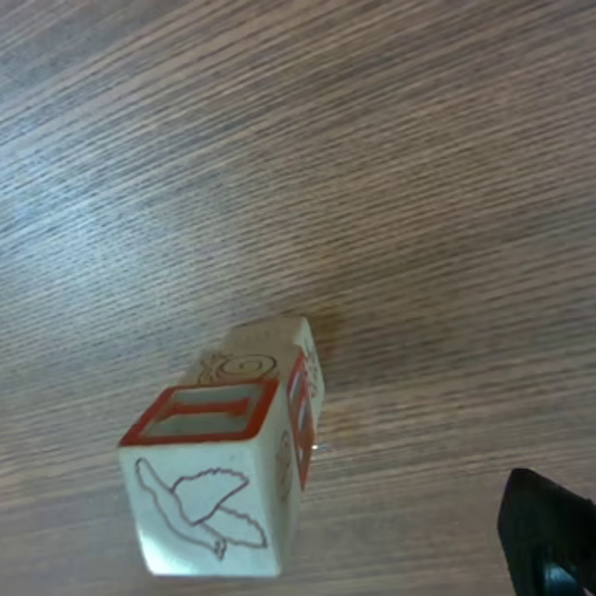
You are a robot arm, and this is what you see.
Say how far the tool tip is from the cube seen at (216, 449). 0.012 m
